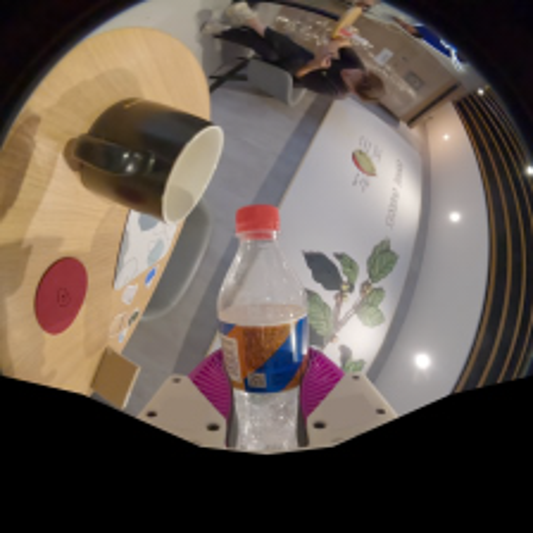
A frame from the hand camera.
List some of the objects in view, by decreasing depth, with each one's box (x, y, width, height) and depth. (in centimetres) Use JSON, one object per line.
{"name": "gray chair", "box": [140, 200, 72, 121], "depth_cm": 104.2}
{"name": "black mug", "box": [71, 98, 153, 126], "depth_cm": 10.3}

